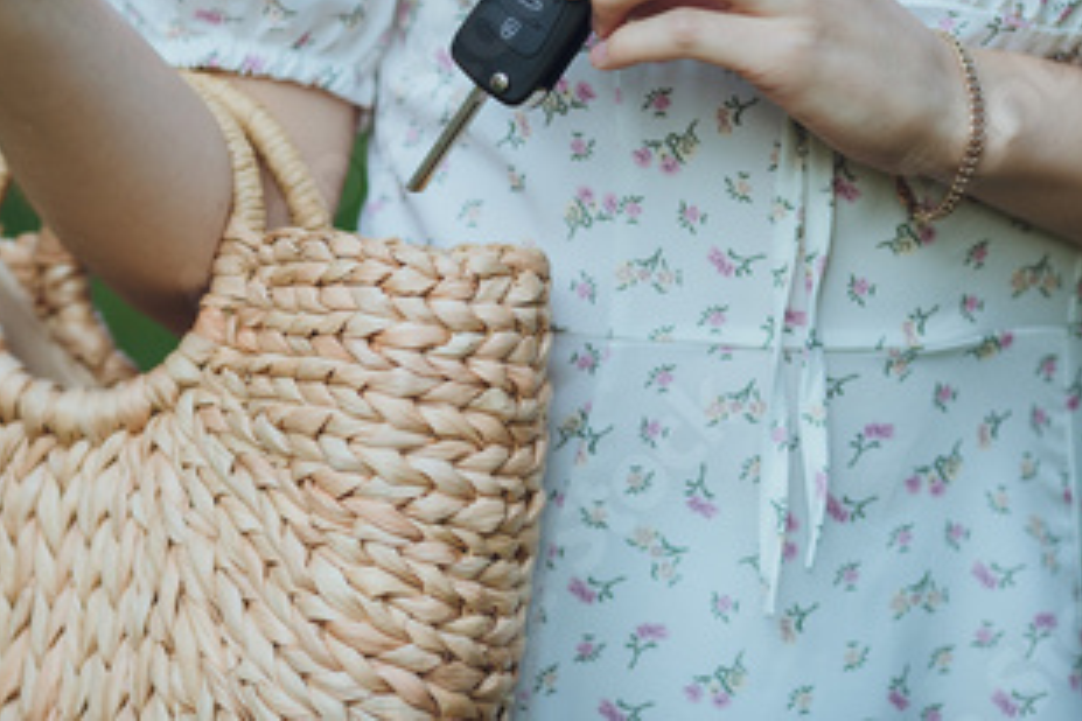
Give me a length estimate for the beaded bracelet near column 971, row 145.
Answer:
close to 0.069 metres
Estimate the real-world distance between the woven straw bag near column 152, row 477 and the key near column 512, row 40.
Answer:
My estimate is 0.220 metres.
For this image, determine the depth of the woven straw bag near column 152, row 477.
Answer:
About 1.017 metres.
